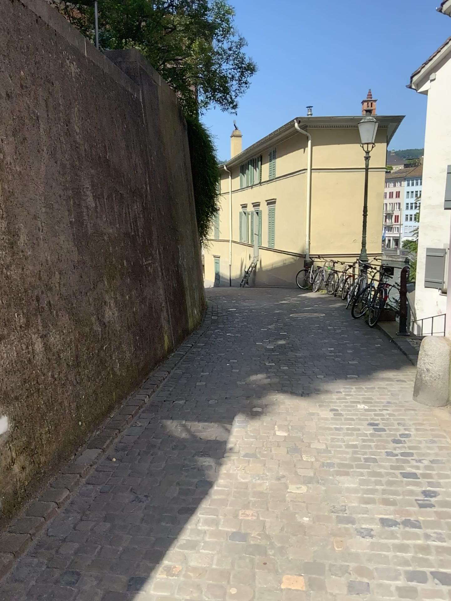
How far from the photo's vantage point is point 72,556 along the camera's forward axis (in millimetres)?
2230

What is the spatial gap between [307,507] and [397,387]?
2.31m

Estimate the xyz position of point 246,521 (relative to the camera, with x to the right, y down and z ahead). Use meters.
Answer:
(0.10, 1.10, 2.48)

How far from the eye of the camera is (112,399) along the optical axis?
409 cm

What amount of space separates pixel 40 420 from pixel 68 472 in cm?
44

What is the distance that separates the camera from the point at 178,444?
3455 millimetres

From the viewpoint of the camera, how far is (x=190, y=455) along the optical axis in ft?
10.7

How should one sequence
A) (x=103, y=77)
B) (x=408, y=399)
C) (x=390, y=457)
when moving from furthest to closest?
(x=103, y=77) → (x=408, y=399) → (x=390, y=457)

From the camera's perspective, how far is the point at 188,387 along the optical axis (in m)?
4.82

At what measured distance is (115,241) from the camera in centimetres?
442

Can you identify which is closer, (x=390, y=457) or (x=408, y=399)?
(x=390, y=457)

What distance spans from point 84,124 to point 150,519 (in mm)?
2928

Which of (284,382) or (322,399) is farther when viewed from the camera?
(284,382)

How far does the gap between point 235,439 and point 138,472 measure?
0.76 metres

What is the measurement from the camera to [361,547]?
2.26 meters

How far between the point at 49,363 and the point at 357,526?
1.90m

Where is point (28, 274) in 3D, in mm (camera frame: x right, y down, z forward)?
(-1119, -136, 2822)

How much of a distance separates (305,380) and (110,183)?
8.65 feet

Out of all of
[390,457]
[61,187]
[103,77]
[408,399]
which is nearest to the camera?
[390,457]

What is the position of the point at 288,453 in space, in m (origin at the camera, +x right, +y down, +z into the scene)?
(0.41, 1.01, 3.26)

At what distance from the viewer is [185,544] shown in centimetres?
230

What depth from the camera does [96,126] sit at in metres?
4.20

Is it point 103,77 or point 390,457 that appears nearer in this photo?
point 390,457
